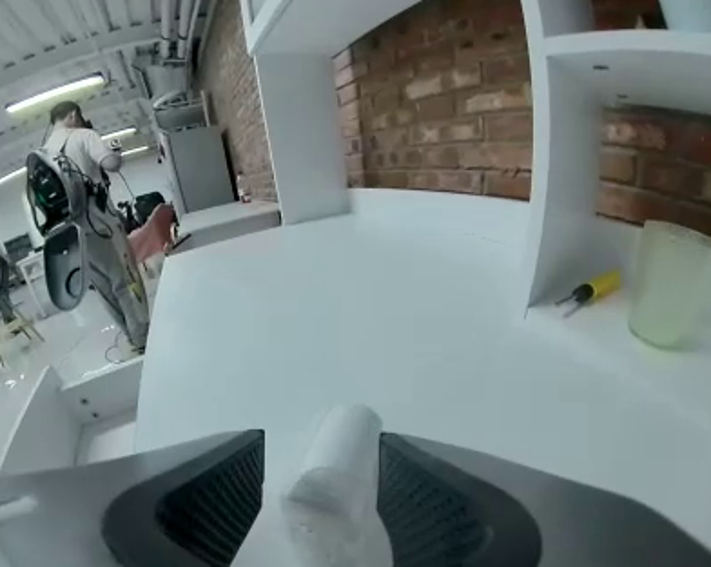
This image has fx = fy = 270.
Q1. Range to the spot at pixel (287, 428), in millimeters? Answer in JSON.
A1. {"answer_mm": 170}

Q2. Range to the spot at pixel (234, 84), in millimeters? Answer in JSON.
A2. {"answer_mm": 1754}

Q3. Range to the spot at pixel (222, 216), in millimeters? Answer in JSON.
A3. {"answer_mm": 1427}

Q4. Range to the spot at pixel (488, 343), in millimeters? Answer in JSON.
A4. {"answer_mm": 235}

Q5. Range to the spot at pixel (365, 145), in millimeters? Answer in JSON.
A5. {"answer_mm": 858}

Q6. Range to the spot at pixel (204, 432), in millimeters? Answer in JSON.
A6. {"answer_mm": 164}

